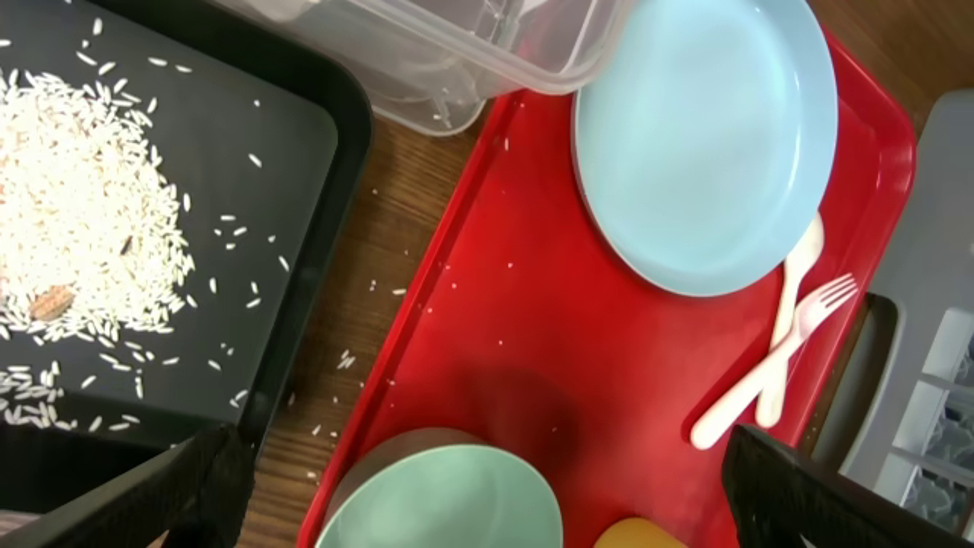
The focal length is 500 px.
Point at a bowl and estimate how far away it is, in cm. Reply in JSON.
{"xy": [437, 492], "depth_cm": 25.8}
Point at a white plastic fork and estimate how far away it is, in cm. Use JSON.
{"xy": [824, 302], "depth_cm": 33.6}
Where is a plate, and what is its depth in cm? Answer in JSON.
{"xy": [708, 107], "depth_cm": 28.8}
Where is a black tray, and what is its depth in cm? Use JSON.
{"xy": [306, 130], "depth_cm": 21.5}
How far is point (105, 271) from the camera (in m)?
0.19
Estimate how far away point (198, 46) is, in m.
0.19
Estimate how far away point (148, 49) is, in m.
0.19
